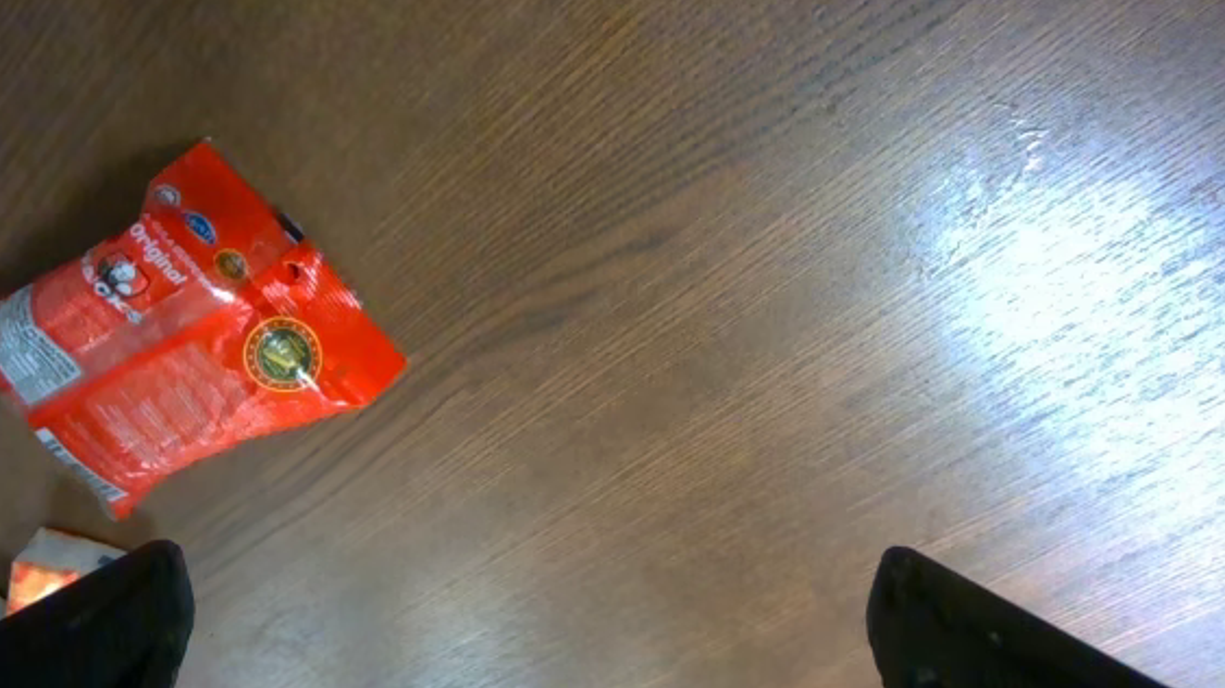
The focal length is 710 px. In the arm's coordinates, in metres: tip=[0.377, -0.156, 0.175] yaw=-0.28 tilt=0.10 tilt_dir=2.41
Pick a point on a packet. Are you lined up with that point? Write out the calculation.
Packet: pixel (62, 556)
Spot straight below the gripper: (572, 233)
Gap right in the image: about -0.238 m
Gap up in the image: about -0.162 m
Image right, in the arm's axes = (cos(yaw), sin(yaw)) = (cos(-0.28), sin(-0.28)) = (0.961, -0.276)
Image up, in the arm's axes = (-sin(yaw), cos(yaw)) = (0.276, 0.961)
Move = gap right * image right + gap up * image up = -0.238 * (0.961, -0.276) + (-0.162) * (0.276, 0.961) = (-0.273, -0.090) m
Target = tip + move = (0.377, -0.156) + (-0.273, -0.090) = (0.104, -0.246) m
Distance to move = sqrt((-0.273)^2 + (-0.090)^2) = 0.287 m
Lined up (within 0.02 m)? 0.287 >= 0.02, so no
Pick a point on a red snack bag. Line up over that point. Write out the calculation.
Red snack bag: pixel (192, 340)
Spot straight below the gripper: (572, 233)
Gap right in the image: about -0.136 m
Gap up in the image: about -0.035 m
Image right, in the arm's axes = (cos(yaw), sin(yaw)) = (cos(-0.28), sin(-0.28)) = (0.961, -0.276)
Image up, in the arm's axes = (-sin(yaw), cos(yaw)) = (0.276, 0.961)
Move = gap right * image right + gap up * image up = -0.136 * (0.961, -0.276) + (-0.035) * (0.276, 0.961) = (-0.140, 0.004) m
Target = tip + move = (0.377, -0.156) + (-0.140, 0.004) = (0.237, -0.152) m
Distance to move = sqrt((-0.140)^2 + 0.004^2) = 0.140 m
Lined up before moving (within 0.02 m)? 0.140 >= 0.02, so no
